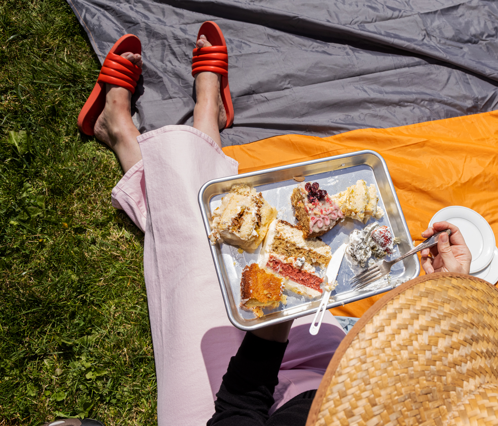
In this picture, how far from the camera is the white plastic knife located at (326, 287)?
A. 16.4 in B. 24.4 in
B. 24.4 in
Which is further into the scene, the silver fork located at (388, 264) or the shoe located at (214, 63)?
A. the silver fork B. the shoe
B. the shoe
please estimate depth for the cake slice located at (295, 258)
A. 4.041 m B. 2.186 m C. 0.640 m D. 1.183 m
C. 0.640 m
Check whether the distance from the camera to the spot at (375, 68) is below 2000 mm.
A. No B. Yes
B. Yes
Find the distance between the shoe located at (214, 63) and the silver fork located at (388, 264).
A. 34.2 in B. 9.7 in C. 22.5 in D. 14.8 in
C. 22.5 in
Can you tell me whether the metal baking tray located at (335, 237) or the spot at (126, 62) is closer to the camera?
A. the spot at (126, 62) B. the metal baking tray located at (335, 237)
B. the metal baking tray located at (335, 237)
